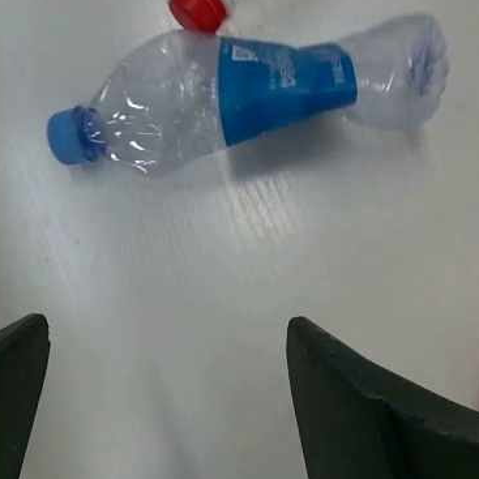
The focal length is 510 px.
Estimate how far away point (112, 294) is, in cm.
31.6
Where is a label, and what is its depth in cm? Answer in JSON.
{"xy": [273, 85], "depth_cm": 23.5}
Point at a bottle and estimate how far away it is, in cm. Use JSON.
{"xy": [192, 94], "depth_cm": 25.4}
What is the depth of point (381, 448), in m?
0.077
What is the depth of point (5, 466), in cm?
11.6
